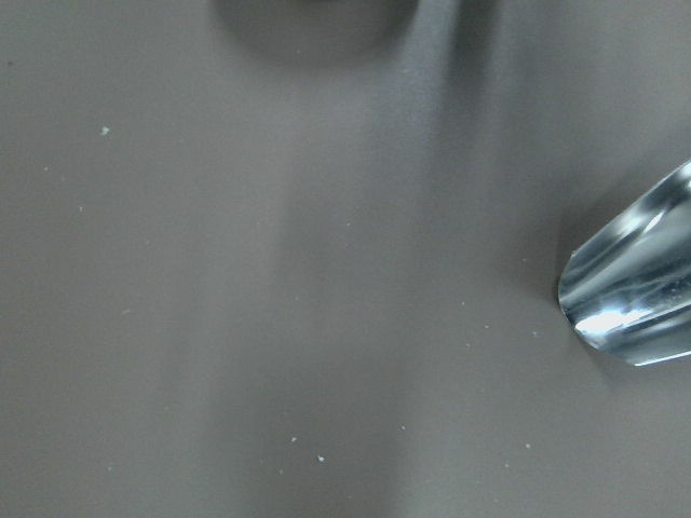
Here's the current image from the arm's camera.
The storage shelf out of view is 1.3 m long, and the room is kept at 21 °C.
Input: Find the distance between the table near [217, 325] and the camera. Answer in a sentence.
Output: The camera is 30.6 cm from the table near [217, 325].
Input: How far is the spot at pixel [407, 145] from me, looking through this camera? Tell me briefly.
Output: Estimated at 30.5 cm.
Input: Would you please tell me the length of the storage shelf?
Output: 1.3 m
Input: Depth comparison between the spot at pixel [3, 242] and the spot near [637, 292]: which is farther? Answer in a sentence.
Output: It's the spot at pixel [3, 242].
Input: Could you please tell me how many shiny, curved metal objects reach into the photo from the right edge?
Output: Just one
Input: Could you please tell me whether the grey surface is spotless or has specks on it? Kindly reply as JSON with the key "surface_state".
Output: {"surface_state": "has specks on it"}
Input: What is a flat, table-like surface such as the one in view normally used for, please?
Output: Putting things on
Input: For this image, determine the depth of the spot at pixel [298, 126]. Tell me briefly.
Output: Estimated at 31.2 cm.
